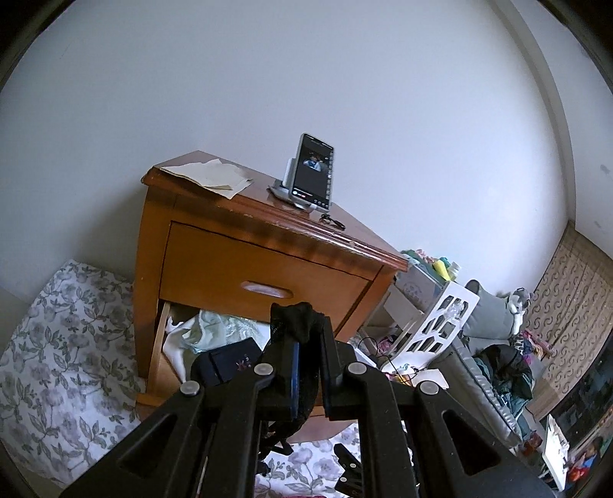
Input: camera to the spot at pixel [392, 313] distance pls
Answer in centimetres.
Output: 98.5
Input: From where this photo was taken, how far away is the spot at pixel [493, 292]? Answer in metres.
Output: 1.503
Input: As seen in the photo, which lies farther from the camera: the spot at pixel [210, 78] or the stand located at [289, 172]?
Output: spot at pixel [210, 78]
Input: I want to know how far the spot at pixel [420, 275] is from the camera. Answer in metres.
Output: 0.831
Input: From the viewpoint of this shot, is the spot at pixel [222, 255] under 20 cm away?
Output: No
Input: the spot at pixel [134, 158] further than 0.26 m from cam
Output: Yes
